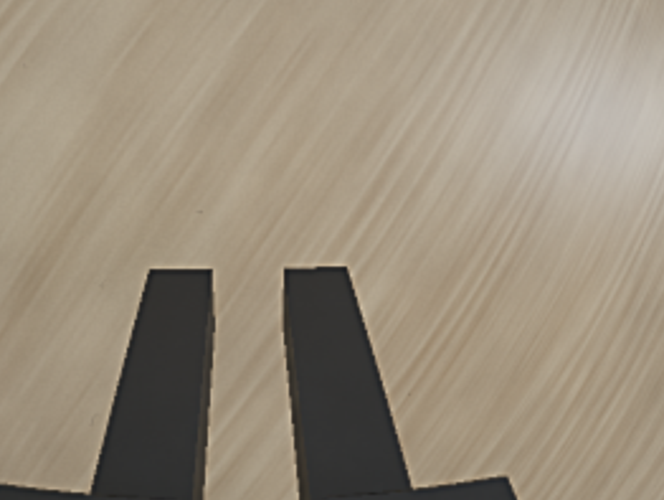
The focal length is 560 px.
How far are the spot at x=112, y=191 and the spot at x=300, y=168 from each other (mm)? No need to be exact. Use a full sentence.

Measured in 3D, the distance from the spot at x=112, y=191 to the spot at x=300, y=168 is 57 mm.

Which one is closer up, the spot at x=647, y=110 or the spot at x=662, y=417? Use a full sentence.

Weighing the spot at x=647, y=110 against the spot at x=662, y=417 for camera distance, the nearer is the spot at x=647, y=110.

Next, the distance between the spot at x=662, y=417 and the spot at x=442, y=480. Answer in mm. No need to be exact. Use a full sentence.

In the real scene, the spot at x=662, y=417 and the spot at x=442, y=480 are separated by 167 mm, point to point.

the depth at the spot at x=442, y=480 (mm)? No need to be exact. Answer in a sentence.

The distance from the camera to the spot at x=442, y=480 comes out to 223 mm.

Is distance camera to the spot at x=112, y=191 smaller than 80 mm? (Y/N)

N

